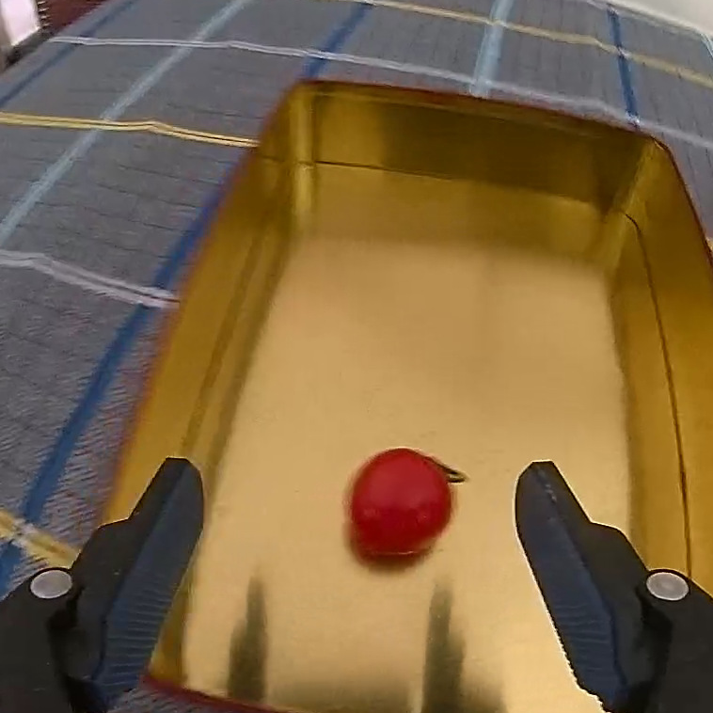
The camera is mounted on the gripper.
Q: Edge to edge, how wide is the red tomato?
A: 1.1 in
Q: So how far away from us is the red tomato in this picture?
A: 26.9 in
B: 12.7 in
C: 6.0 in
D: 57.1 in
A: C
